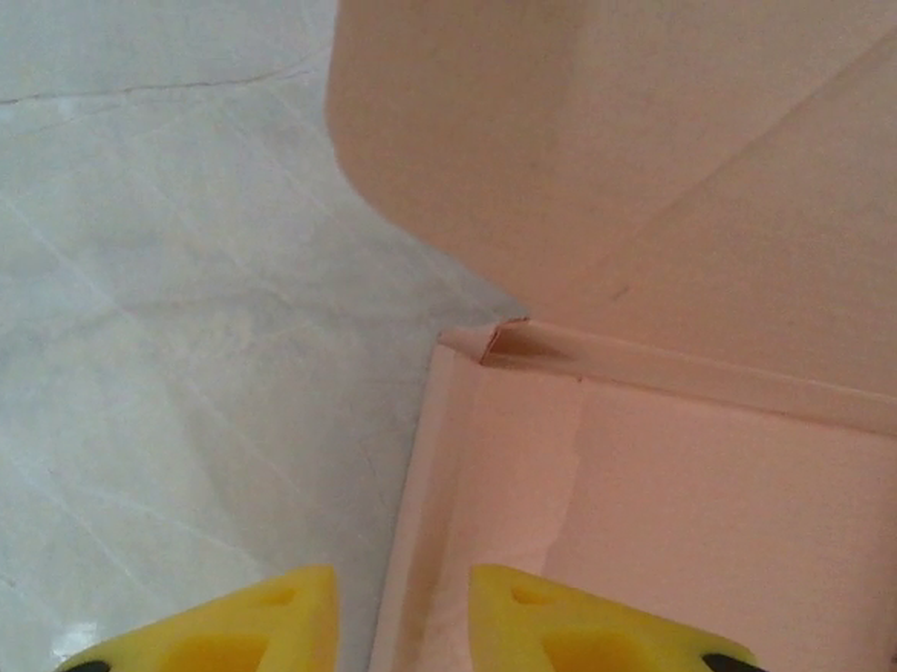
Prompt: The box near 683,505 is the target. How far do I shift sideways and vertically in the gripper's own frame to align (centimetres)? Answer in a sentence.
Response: Move the gripper 7.1 cm right and 2.5 cm down.

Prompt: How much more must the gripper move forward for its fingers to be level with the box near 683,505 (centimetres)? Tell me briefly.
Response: Roughly 5.3 cm.

